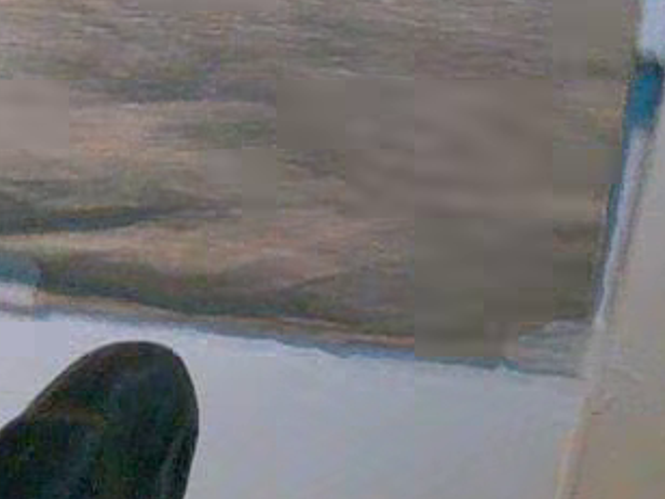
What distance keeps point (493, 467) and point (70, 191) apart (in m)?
0.255

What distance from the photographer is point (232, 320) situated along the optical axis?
1.457ft

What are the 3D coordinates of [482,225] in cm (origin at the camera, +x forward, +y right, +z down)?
(38.5, 6.7, -1.0)

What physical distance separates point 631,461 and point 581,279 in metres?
0.116

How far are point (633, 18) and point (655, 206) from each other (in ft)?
0.271

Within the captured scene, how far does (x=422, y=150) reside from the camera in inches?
14.67

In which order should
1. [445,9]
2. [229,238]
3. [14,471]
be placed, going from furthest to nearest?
1. [229,238]
2. [445,9]
3. [14,471]

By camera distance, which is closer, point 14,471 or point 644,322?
point 14,471

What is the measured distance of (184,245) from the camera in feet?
1.379

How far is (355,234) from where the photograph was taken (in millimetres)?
399

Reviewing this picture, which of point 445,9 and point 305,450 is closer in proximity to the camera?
point 445,9

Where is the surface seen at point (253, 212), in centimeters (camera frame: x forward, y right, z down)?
(40.4, -3.5, -1.6)

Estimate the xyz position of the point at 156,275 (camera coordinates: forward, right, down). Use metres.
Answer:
(0.433, -0.084, 0.013)

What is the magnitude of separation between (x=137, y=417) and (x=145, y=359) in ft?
0.035

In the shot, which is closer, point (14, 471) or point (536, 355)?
point (14, 471)

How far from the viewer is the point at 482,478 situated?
1.535 ft

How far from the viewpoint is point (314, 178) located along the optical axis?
390 mm

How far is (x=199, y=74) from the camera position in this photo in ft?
1.235

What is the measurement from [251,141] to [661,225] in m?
0.182

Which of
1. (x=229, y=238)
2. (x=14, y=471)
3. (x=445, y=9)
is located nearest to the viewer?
(x=14, y=471)

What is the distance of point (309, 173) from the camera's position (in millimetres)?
389

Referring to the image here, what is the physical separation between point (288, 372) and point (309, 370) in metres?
0.012

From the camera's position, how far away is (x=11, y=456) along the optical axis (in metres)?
0.074
